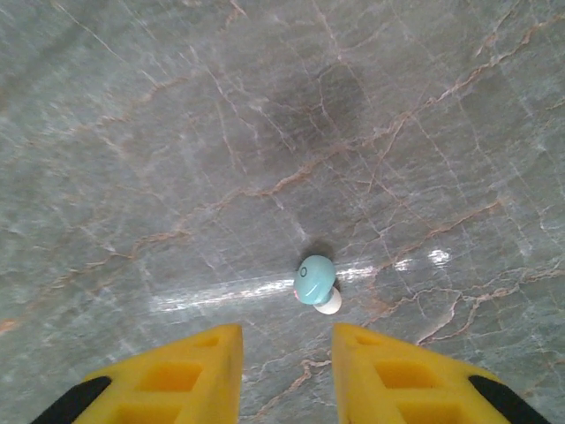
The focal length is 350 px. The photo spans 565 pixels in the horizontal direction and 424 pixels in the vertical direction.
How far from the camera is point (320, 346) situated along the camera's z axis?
6.47 inches

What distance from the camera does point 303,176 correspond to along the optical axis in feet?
0.461

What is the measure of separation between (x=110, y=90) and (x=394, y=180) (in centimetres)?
11.9

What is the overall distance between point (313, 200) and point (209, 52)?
0.070m

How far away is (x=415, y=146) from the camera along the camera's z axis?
0.132 m

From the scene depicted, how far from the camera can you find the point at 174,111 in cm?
13.8

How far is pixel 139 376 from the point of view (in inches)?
2.55

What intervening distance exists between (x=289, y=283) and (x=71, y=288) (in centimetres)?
10.9

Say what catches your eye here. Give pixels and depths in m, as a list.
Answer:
- tiny pale-blue plastic earbud (314, 280): 0.140 m
- table (177, 132): 0.140 m

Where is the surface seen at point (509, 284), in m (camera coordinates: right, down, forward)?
(0.095, 0.032, 0.145)

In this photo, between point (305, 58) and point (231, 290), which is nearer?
point (305, 58)

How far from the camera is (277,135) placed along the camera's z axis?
136mm

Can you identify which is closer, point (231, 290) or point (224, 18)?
point (224, 18)

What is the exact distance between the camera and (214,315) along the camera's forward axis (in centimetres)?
16.5

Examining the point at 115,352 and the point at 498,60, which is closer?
the point at 498,60

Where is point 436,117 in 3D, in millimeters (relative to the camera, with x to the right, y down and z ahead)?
(56, -34, 128)

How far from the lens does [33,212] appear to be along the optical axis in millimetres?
159

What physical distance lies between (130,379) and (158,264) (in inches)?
3.99
